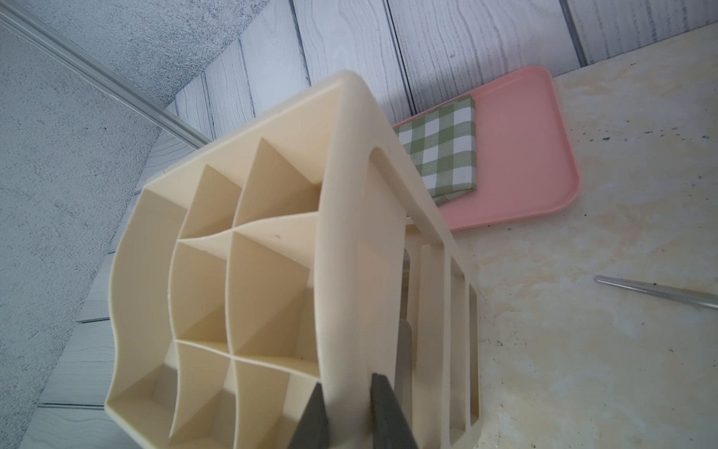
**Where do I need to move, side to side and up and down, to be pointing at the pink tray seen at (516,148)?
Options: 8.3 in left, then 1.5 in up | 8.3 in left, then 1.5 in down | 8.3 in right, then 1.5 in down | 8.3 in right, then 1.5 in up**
8.3 in right, then 1.5 in up

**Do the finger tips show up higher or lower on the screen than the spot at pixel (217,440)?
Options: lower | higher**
higher

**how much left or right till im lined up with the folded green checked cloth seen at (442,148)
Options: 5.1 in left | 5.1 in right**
5.1 in right

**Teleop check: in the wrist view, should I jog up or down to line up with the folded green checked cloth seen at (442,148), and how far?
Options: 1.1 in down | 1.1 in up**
1.1 in up

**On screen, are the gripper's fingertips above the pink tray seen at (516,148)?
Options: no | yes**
no

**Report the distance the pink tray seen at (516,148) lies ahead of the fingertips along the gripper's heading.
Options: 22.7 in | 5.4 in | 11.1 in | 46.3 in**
11.1 in

